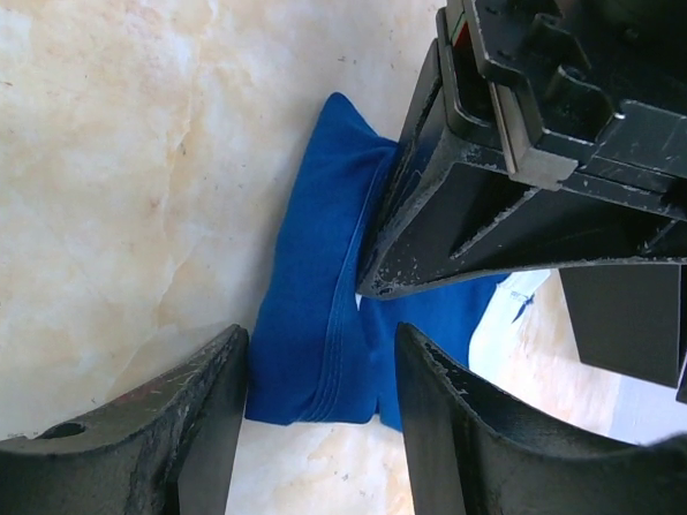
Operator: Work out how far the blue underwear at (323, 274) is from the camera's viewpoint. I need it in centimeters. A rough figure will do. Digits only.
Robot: 15
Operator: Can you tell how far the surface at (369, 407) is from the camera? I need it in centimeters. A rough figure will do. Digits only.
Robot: 16
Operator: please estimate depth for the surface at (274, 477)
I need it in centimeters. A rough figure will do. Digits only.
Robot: 17
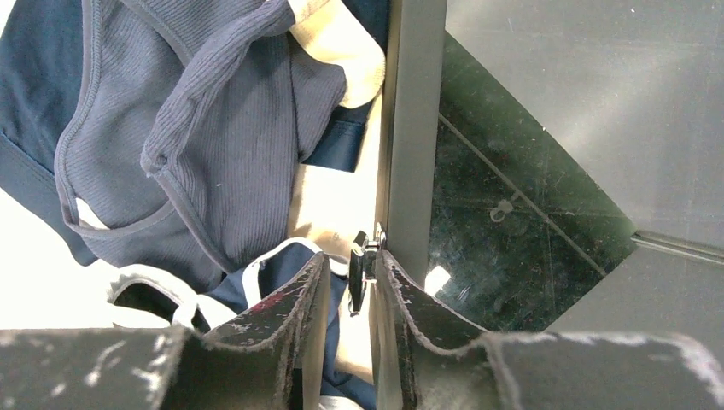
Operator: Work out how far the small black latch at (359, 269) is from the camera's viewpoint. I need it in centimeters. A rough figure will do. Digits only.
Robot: 15
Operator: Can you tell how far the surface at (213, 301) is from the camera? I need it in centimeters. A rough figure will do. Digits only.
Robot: 20
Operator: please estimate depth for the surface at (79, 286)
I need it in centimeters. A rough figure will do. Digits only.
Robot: 25
